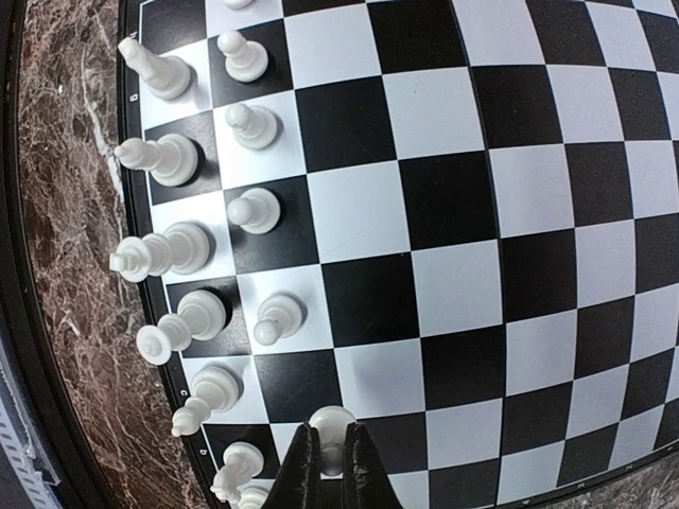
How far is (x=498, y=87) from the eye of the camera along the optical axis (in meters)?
0.112

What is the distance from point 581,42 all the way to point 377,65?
0.088 m

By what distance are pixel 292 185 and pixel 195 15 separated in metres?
0.085

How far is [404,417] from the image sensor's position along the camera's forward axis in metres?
0.131

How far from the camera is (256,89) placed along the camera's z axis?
0.122 metres

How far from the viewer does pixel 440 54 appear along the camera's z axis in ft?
0.371

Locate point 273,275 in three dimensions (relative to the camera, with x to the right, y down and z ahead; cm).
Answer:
(-2.0, 0.7, 12.9)

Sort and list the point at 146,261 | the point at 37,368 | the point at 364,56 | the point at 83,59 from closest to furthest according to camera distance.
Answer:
the point at 146,261 < the point at 364,56 < the point at 83,59 < the point at 37,368

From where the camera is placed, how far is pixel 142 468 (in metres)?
0.170

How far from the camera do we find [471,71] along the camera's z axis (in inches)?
4.43

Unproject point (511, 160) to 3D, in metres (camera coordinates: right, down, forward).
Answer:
(0.064, -0.033, 0.115)

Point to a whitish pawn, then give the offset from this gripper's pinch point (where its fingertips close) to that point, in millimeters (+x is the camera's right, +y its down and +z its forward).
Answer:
(331, 423), offset (0, -3, 4)

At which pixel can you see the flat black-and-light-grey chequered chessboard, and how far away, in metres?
(446, 264), 0.122 metres

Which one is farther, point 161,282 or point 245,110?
point 161,282

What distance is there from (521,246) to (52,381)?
258 millimetres

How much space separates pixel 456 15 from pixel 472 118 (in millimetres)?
42

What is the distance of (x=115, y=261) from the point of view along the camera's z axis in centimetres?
8.6

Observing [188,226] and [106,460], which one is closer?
[188,226]

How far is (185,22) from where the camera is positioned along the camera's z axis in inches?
4.77
